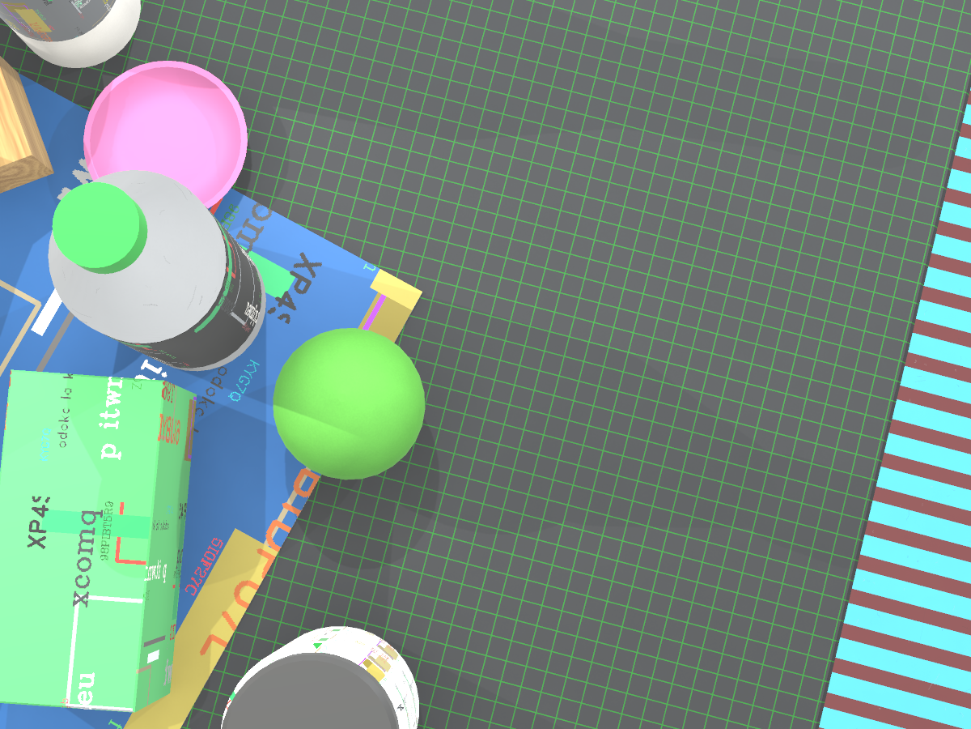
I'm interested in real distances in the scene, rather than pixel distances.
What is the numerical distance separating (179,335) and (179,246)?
0.163ft

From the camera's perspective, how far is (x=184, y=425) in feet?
2.237

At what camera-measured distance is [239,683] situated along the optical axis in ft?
1.944

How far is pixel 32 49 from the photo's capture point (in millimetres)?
715

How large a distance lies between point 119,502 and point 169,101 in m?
0.200

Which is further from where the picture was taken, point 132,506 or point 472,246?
point 472,246

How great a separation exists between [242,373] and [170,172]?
0.100 m

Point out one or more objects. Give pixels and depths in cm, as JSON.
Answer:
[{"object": "ball", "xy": [349, 403], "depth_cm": 63.8}, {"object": "bowl", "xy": [168, 128], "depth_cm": 71.4}]

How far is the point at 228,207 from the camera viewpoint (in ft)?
2.343

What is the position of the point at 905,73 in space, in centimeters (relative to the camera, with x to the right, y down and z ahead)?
(19.9, -13.8, 72.3)

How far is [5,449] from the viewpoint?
2.070 ft

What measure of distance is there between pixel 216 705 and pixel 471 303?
218 millimetres

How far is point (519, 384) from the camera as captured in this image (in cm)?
70.7

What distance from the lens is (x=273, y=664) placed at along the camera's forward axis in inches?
22.65

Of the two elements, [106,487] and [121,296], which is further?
[106,487]

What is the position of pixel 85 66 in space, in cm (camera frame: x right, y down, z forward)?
(-18.9, -14.1, 72.2)

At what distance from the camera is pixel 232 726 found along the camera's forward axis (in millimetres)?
572
